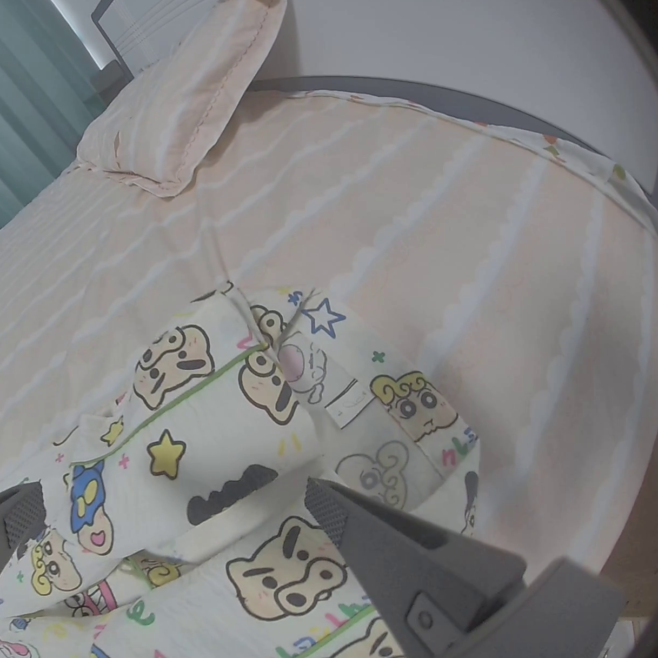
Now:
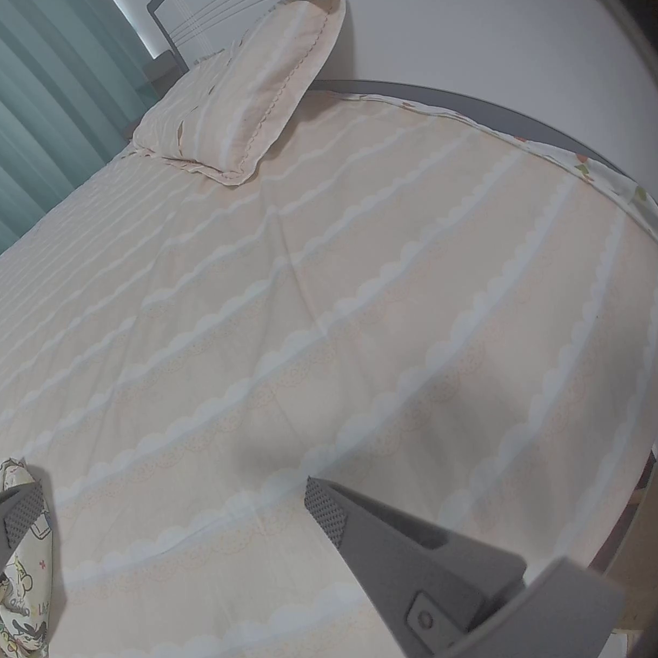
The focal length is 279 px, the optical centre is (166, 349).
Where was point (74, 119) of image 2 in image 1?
[21, 136]
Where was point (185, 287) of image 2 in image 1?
[115, 316]
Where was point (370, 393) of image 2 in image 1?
[322, 438]
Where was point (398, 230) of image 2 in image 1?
[348, 233]
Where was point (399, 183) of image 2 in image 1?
[348, 180]
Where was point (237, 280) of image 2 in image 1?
[168, 305]
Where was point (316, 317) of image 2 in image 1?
hidden
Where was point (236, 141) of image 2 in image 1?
[172, 149]
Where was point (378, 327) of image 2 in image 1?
[329, 354]
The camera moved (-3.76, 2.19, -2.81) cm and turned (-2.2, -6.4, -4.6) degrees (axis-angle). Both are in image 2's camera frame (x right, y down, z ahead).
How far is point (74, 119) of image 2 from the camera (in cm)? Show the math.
In image 1: (21, 136)
Lens distortion: too large to triangulate
Depth ≈ 108.3 cm
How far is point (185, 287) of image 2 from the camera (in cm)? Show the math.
In image 1: (115, 316)
Lens distortion: small
Corrected for the turn = (115, 316) rotated by (2.2, 6.4, 4.6) degrees = (150, 303)
Parallax in x = 150 - 185 = -35 px
Pixels from centre = 150 - 166 = -16 px
Depth = (focal length × move right - pixels from centre × move ahead) / parallax = (279 × (-3.76) - (-16) × (-2.81)) / (-35) = (-1049.04 - 44.96) / (-35) = -1094 / (-35) = 31.3 cm
